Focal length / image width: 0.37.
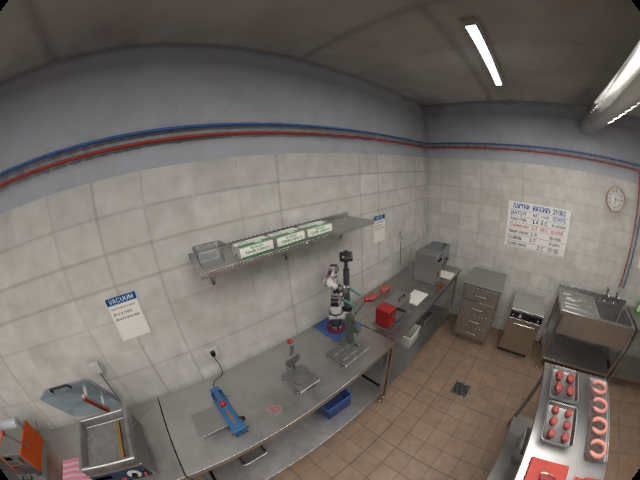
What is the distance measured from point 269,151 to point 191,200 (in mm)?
622

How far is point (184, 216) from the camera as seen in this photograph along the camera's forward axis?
122.4 cm

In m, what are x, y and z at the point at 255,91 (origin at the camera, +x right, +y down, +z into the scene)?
(-0.436, -1.003, 1.343)

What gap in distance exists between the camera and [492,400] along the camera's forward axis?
165.3 cm

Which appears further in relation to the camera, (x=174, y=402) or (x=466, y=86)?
(x=466, y=86)

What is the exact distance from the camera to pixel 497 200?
2.453m

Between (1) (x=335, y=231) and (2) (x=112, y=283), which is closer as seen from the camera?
(2) (x=112, y=283)

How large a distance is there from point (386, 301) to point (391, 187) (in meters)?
1.284

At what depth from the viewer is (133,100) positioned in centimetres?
85.9

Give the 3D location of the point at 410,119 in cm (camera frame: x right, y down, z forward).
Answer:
(118.3, -157.5, 266.9)

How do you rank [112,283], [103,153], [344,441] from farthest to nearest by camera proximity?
[344,441] > [112,283] > [103,153]

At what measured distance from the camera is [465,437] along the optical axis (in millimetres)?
1367

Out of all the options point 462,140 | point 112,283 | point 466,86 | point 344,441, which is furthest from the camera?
point 462,140

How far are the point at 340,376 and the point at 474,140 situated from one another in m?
3.123

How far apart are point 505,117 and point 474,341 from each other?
118.50 inches

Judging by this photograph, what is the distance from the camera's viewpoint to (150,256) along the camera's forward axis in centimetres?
111.6

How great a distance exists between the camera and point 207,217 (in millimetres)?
1323

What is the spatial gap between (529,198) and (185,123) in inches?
138.92

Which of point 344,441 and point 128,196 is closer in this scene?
point 128,196

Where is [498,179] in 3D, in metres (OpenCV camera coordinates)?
(2.291, -0.776, 2.372)

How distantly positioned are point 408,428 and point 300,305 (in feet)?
5.369

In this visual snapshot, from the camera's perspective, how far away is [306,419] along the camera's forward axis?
1734 mm

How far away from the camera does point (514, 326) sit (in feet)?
6.819
